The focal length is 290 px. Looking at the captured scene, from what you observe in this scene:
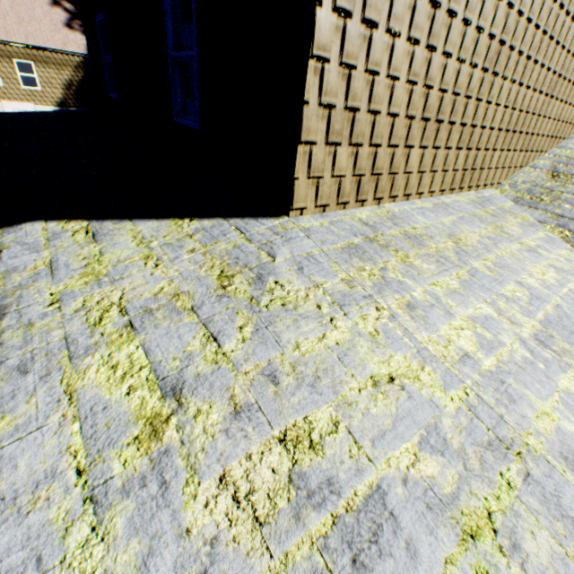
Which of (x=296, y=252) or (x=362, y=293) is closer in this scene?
(x=362, y=293)

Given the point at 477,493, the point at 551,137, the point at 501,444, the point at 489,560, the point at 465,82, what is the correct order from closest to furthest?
1. the point at 489,560
2. the point at 477,493
3. the point at 501,444
4. the point at 465,82
5. the point at 551,137

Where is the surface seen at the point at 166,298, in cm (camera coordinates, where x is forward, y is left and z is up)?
(199, 83, -8)

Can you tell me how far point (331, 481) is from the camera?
1.24 meters

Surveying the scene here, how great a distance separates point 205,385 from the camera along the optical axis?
4.77ft

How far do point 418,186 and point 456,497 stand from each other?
12.1ft

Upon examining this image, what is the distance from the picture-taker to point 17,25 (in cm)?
1891

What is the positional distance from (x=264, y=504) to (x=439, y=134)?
167 inches

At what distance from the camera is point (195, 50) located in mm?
3438

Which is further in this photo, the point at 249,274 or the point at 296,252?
the point at 296,252

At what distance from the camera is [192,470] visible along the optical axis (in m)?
1.16

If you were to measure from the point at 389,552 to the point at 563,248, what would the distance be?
480cm

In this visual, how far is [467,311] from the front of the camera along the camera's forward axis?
238 centimetres

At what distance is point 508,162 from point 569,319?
163 inches

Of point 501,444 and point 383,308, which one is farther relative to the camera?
point 383,308

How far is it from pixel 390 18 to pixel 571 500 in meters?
3.48

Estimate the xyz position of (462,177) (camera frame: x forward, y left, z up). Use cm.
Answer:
(459, -280, 176)

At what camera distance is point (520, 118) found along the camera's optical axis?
15.7 feet

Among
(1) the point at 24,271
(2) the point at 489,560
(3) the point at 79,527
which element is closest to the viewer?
(3) the point at 79,527

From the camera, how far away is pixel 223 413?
1337 mm

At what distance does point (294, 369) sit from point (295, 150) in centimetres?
190

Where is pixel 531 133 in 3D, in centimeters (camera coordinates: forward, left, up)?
(536, -457, 287)

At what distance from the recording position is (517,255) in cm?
348
